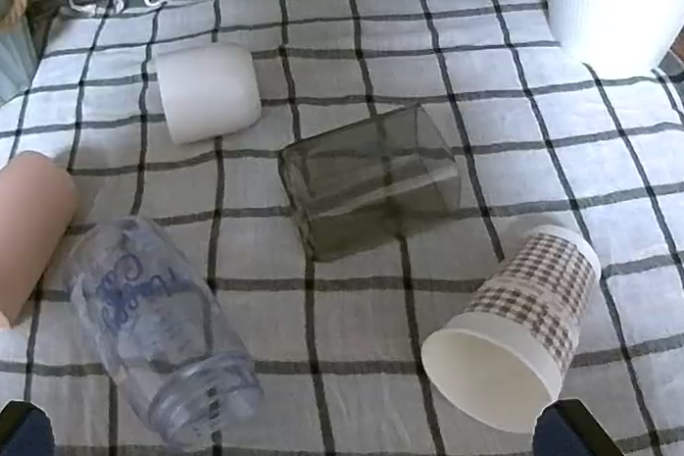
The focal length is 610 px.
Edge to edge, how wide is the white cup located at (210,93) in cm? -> 6.4
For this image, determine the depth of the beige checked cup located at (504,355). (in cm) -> 24.1
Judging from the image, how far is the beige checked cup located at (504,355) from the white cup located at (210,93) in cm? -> 24.9
